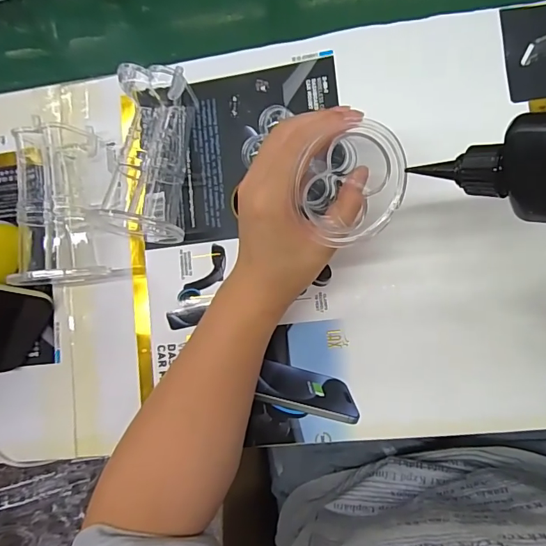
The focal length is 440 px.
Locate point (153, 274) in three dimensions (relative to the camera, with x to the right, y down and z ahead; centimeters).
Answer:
(-9.8, 0.1, 40.2)

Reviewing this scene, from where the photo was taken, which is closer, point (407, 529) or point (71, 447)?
point (407, 529)

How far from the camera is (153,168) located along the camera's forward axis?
0.387 meters

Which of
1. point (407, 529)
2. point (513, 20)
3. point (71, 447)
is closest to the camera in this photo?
point (407, 529)

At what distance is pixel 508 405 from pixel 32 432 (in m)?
0.403

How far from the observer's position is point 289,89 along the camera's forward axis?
0.375m

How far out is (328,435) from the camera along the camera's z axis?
13.77 inches

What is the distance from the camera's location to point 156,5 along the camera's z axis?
43.5cm

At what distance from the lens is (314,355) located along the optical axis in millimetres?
358

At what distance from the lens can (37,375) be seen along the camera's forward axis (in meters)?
0.426

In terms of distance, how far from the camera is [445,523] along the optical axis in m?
0.290

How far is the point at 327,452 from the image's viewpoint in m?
0.475

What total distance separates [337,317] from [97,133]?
10.38 inches

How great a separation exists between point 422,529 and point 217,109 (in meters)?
0.369

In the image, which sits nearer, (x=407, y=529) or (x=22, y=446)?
(x=407, y=529)

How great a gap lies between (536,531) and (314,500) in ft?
0.800

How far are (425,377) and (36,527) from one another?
578 millimetres

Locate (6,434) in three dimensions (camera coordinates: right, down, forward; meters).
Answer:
(-0.223, 0.139, 0.426)

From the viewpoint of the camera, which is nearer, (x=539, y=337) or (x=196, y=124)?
(x=539, y=337)

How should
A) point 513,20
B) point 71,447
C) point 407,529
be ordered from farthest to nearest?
point 71,447 → point 513,20 → point 407,529

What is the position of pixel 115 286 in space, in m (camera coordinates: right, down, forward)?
(-0.131, 0.011, 0.411)

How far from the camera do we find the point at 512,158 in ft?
0.602

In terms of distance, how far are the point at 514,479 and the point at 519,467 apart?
0.072m
